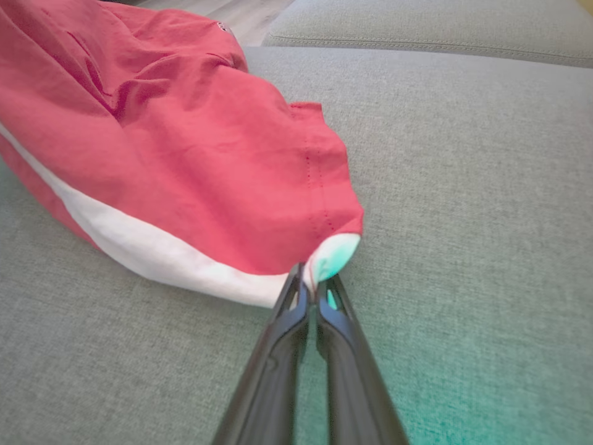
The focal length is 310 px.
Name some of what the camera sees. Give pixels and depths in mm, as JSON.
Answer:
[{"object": "fabric", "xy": [172, 141], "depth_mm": 168}]

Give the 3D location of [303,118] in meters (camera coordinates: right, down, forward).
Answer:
(0.004, -0.059, 0.178)

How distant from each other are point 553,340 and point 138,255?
6.15 inches

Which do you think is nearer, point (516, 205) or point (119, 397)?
point (119, 397)

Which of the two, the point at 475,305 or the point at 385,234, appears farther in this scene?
the point at 385,234

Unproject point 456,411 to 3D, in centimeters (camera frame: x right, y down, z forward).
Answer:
(5.0, 6.0, 8.9)

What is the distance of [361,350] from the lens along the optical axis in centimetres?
6.6

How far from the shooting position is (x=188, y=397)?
10.0 centimetres

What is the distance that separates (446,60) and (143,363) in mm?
320

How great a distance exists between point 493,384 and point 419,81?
216 millimetres

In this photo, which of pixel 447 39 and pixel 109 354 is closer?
pixel 109 354

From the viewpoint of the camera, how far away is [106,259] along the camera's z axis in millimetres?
139

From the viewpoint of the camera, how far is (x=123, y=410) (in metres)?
0.100

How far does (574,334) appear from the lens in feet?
0.325

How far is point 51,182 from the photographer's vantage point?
0.137m

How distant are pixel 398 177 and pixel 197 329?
0.387 feet

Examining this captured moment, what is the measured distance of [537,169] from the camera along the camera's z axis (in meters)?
0.155

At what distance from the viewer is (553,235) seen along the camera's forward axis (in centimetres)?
12.6
